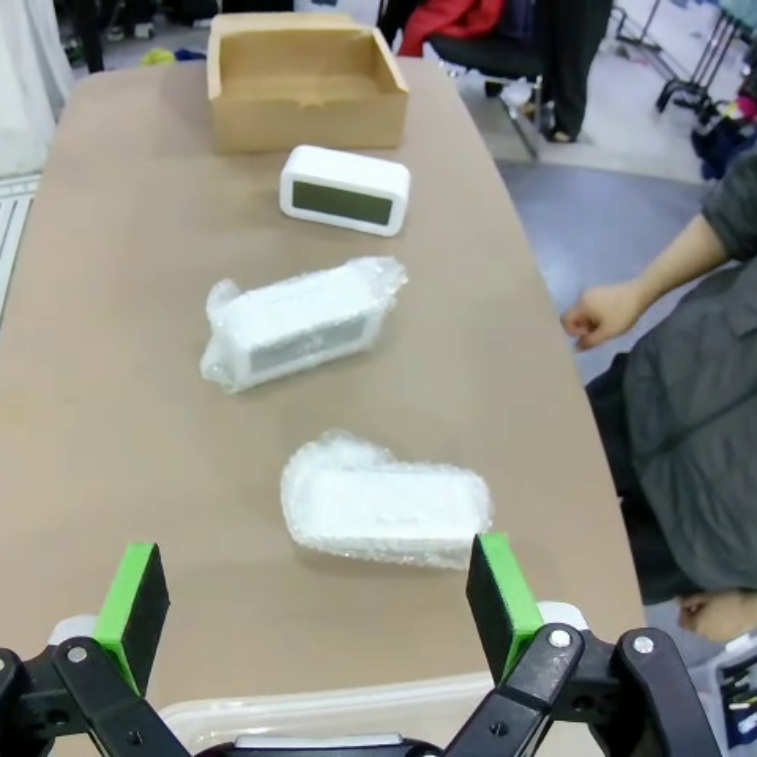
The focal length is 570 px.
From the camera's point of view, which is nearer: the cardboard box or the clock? clock
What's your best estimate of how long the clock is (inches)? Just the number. 5.3
